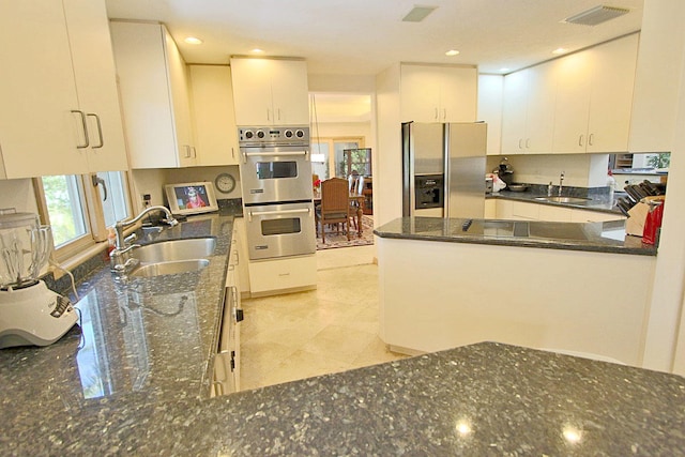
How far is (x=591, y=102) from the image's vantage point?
3252mm

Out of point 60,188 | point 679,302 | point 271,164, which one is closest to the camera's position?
point 679,302

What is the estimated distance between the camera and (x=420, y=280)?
2.15 m

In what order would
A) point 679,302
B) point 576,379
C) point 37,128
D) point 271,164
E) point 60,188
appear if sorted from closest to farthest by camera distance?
1. point 576,379
2. point 37,128
3. point 679,302
4. point 60,188
5. point 271,164

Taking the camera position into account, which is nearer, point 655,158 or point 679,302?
point 679,302

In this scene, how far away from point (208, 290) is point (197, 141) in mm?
2411

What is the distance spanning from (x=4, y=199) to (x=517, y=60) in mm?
4244

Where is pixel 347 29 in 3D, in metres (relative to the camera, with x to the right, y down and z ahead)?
(0.04, -1.52, 2.59)

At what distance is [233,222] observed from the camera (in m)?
3.07

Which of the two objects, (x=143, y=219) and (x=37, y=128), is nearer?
(x=37, y=128)

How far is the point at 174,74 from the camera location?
2596 millimetres

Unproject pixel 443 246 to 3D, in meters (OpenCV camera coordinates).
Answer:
(0.60, 0.11, 2.03)

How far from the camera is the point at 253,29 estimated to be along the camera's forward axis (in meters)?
2.53

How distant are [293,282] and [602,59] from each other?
3.60 metres

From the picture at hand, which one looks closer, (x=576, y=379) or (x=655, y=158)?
(x=576, y=379)

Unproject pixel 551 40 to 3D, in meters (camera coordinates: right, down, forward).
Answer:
(1.85, -1.67, 3.01)

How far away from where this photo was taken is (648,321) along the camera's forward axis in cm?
159

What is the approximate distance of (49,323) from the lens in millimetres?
977

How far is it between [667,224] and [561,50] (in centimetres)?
264

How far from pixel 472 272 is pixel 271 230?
2.06 m

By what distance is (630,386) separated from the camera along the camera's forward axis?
63cm

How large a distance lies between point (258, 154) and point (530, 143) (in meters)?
3.06

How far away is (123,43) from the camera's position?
7.64 feet
